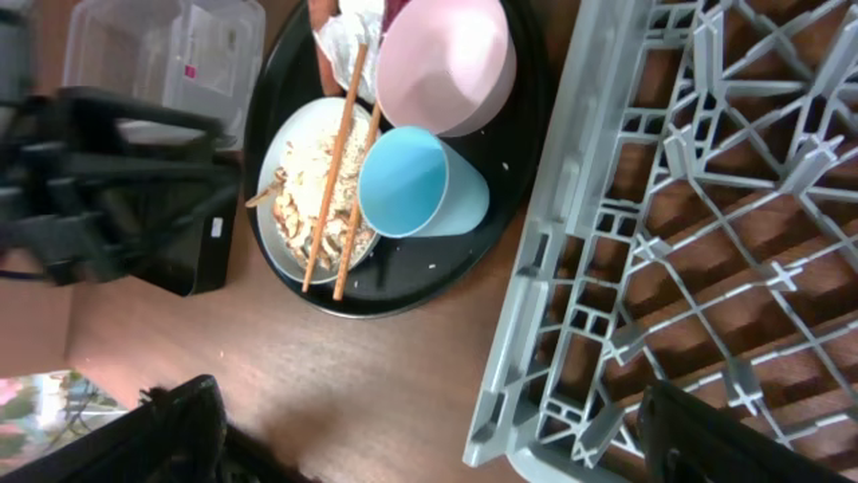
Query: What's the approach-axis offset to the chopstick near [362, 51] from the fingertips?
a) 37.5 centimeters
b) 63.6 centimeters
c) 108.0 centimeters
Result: a
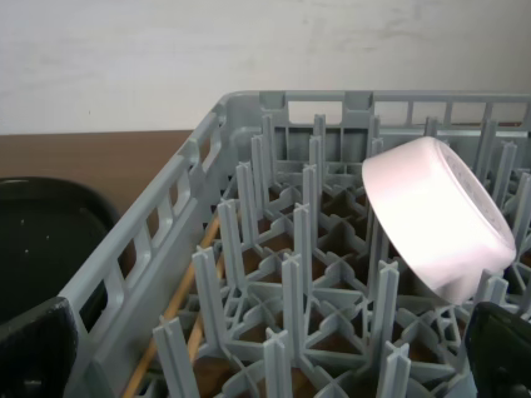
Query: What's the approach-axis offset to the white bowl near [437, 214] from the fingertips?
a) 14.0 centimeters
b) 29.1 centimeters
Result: a
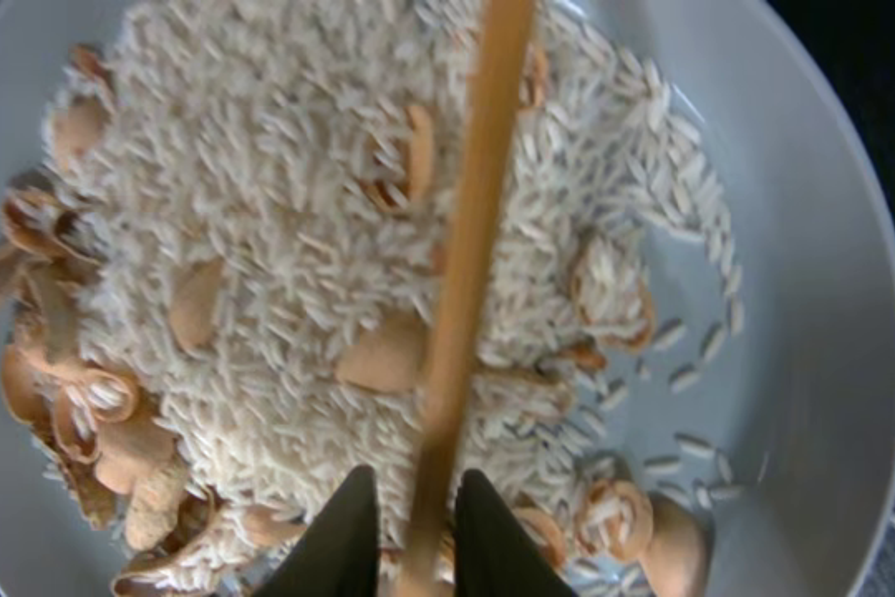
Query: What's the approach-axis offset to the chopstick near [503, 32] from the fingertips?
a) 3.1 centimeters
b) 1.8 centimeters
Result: a
